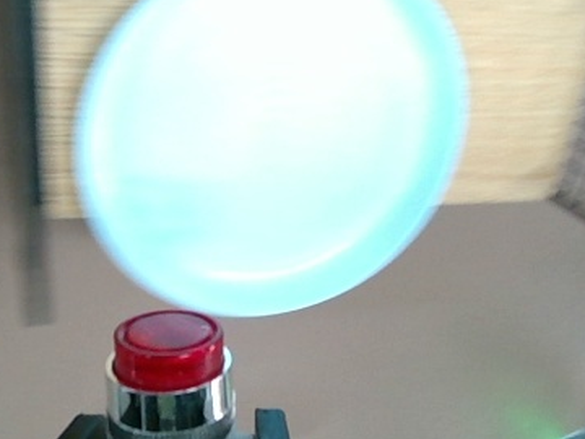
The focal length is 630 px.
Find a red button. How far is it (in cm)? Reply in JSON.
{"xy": [166, 350], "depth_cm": 12.3}
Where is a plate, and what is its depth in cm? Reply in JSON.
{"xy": [273, 103], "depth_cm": 30.2}
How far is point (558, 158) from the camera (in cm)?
36.1
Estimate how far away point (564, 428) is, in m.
0.758
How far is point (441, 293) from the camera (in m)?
0.606
